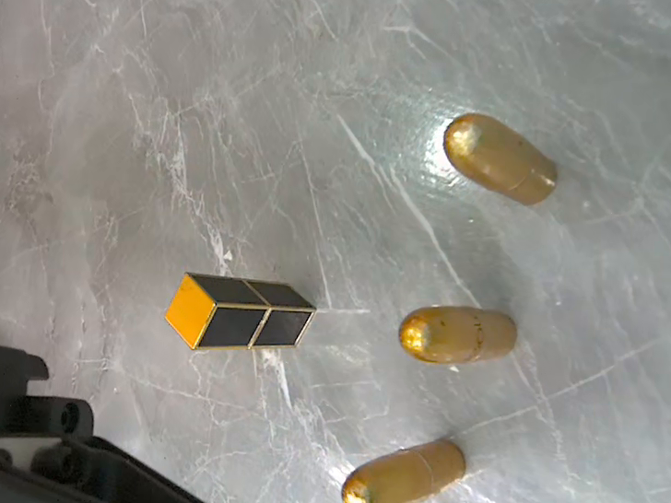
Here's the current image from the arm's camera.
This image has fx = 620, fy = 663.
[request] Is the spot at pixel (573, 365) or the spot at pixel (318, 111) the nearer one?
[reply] the spot at pixel (573, 365)
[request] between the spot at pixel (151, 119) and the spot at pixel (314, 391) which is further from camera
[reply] the spot at pixel (151, 119)
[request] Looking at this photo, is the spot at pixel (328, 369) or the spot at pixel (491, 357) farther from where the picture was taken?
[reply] the spot at pixel (328, 369)
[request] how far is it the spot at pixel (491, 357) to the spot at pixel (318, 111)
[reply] about 0.14 metres
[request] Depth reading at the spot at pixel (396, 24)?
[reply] about 0.30 metres
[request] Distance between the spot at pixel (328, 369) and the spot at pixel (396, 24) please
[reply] about 0.15 metres
